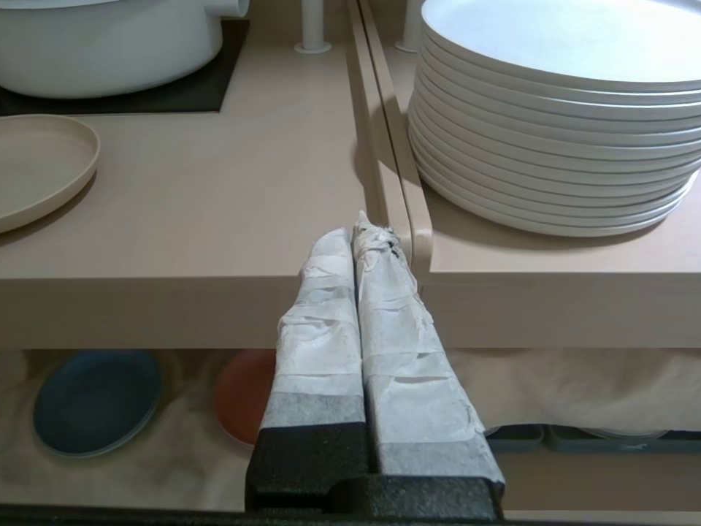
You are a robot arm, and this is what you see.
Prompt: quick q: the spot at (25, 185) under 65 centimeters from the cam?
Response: Yep.

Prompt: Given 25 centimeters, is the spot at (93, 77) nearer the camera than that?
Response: Nope.

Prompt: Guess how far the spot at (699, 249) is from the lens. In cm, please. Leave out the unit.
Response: 34.5

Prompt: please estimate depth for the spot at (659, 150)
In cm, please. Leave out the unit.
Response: 29.7

